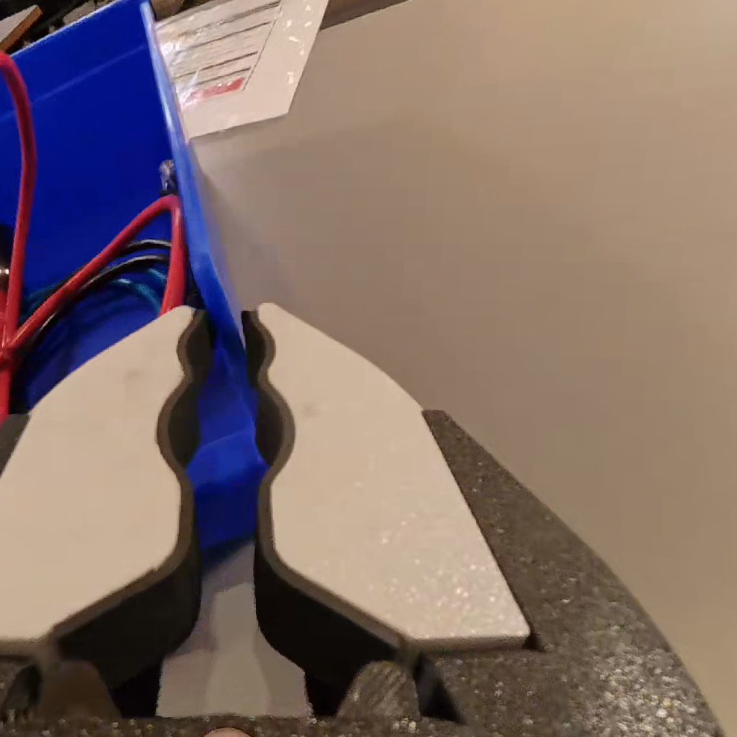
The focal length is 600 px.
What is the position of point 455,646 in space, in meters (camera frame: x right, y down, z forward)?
(0.008, 0.029, 0.067)

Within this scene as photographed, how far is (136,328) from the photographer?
0.870ft

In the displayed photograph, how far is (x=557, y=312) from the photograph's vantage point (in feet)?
0.754

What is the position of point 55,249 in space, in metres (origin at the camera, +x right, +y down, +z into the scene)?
(-0.191, -0.073, 0.327)

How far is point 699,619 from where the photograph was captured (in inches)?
6.32

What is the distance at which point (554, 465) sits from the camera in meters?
0.192

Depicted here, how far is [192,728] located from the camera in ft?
0.166

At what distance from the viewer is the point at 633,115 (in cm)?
29.4

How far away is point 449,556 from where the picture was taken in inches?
3.02

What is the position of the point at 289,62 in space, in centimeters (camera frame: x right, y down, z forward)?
(-6.5, -23.1, 44.3)

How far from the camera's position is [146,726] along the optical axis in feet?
0.163

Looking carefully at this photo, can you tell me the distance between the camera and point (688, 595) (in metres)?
0.164
